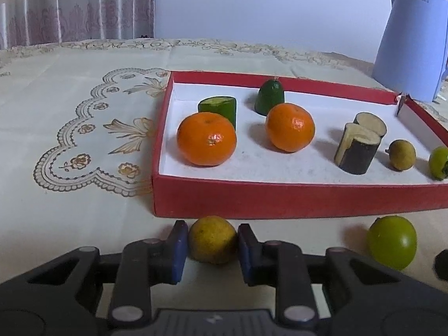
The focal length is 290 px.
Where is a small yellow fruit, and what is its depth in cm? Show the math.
Location: (212, 240)
Edge pixels: (212, 216), (212, 264)
Apparent size = 264 − 216 = 48 px
Physical size ≈ 2.5 cm
Depth = focal length × physical size ÷ apparent size = 290 × 2.5 ÷ 48 = 15.1 cm
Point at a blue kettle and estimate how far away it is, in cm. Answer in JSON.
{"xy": [419, 45], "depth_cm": 42.0}
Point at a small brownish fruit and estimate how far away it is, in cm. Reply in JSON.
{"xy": [402, 155], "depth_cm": 23.5}
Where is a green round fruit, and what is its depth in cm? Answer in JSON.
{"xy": [392, 242], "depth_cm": 14.2}
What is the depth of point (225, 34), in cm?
115.2
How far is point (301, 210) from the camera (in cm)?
18.0
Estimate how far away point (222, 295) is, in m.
0.136
